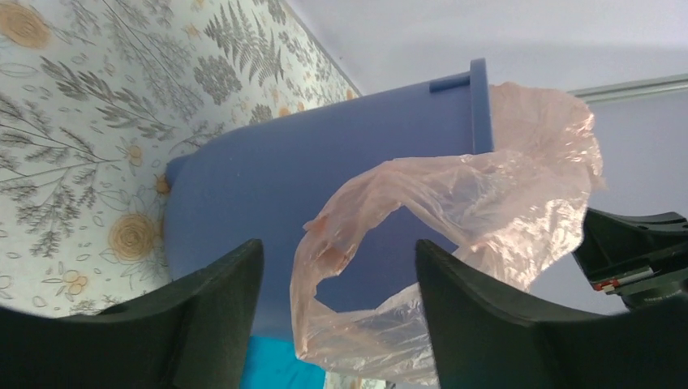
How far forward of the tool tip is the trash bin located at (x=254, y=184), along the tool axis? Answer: about 8.5 centimetres
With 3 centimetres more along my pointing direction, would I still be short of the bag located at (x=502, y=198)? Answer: nope
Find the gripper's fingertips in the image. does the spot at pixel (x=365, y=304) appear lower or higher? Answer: lower
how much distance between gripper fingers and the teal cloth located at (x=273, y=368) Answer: about 32.9 centimetres
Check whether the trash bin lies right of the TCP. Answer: nope
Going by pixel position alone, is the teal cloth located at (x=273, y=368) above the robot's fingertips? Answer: nope
